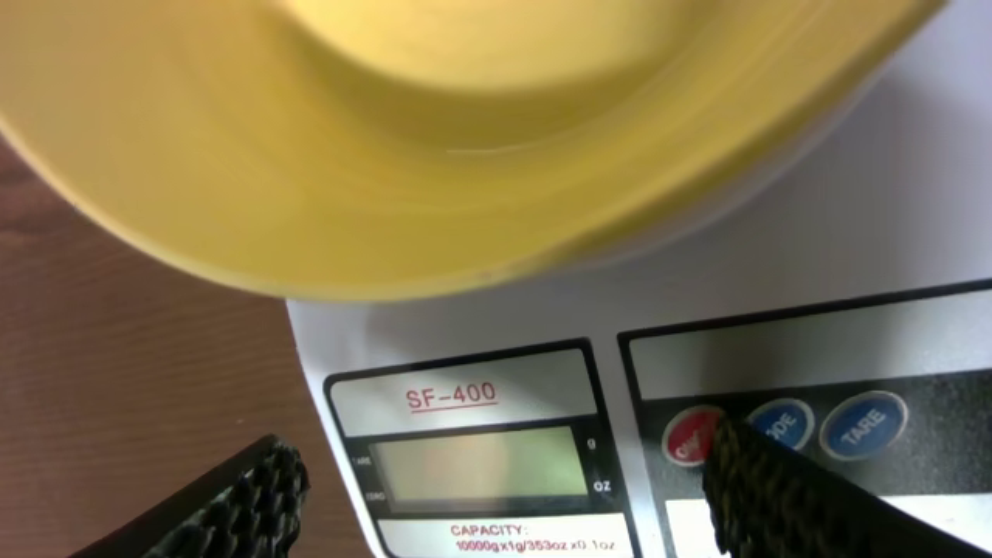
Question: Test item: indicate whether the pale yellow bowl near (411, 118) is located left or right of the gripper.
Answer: left

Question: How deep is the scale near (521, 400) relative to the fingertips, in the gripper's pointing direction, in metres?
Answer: ~0.017 m

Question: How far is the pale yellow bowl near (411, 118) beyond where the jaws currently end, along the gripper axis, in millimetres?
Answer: ~20 mm

